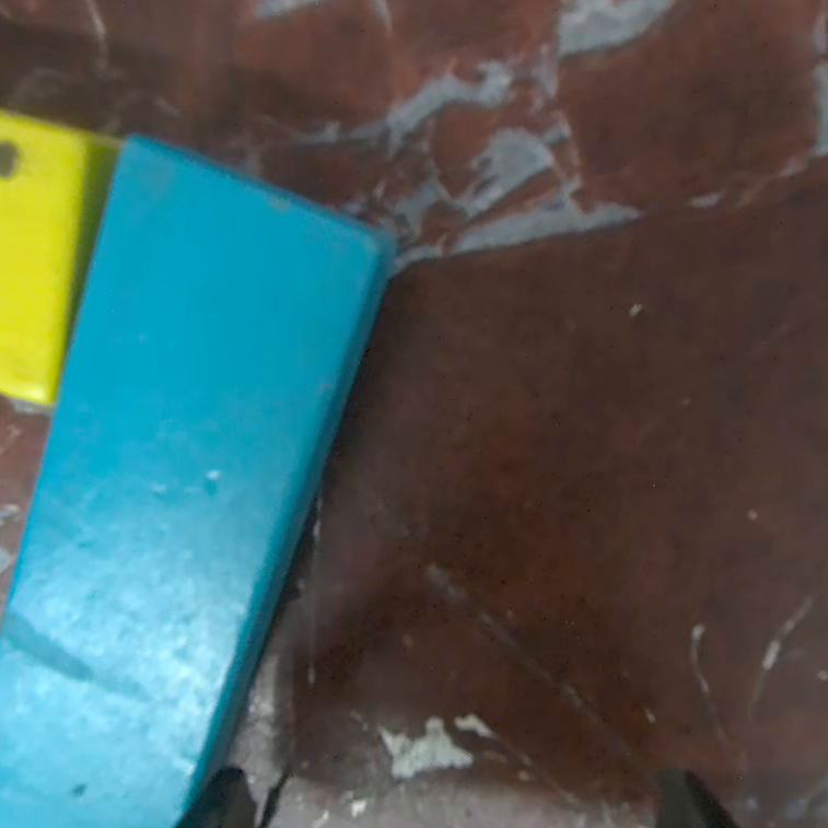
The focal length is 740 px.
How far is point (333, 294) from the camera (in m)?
0.08
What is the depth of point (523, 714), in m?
0.10
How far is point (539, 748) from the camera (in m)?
0.10
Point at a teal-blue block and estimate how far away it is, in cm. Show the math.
Pixel: (235, 281)
Edges: (32, 503), (280, 586)
Size in pixels = √((280 − 32)² + (586 − 503)²) = 262 px
Physical size ≈ 3.0 cm
Depth = focal length × physical size / size in pixels = 740 × 3.0 / 262 = 8.5 cm
